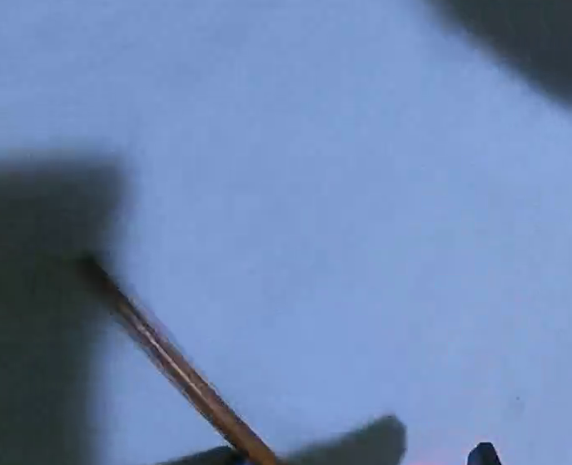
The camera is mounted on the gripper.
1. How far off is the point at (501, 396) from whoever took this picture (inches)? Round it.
6 inches
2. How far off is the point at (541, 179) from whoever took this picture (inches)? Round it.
6 inches
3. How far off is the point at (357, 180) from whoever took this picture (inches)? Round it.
5 inches
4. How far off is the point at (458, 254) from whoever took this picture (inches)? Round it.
5 inches
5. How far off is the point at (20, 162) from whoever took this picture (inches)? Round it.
4 inches
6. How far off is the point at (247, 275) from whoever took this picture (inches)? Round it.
5 inches
